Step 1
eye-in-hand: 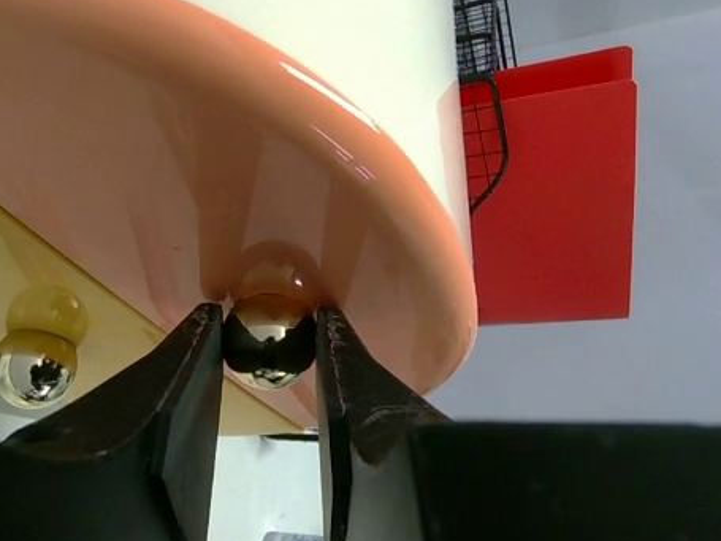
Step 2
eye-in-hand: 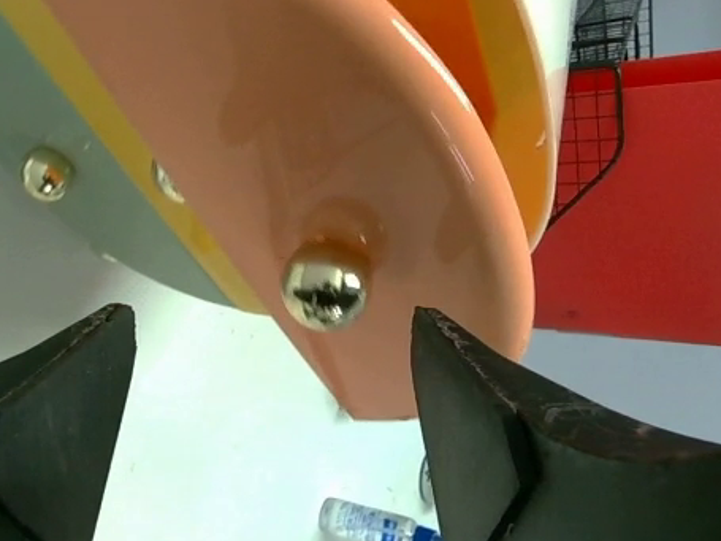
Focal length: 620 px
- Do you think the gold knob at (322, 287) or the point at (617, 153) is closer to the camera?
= gold knob at (322, 287)
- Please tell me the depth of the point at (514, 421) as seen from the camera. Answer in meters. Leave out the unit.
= 0.084
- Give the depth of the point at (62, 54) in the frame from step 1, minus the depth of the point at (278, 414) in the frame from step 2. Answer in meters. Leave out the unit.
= -0.436
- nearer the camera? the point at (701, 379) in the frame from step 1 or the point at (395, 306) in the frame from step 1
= point at (395, 306) in the frame from step 1
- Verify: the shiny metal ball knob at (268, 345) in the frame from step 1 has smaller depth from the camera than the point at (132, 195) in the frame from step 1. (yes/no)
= No
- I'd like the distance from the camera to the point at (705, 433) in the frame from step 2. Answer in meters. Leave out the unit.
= 0.859
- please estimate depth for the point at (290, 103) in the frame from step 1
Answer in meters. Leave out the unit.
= 0.093
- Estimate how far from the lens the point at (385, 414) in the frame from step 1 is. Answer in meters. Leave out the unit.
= 0.084
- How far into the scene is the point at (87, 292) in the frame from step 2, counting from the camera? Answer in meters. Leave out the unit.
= 0.338
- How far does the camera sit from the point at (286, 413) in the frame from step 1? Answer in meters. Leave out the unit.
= 0.226
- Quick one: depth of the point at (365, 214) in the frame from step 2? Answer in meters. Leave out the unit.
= 0.145
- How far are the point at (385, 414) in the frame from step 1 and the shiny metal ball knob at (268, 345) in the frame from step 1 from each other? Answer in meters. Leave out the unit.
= 0.059
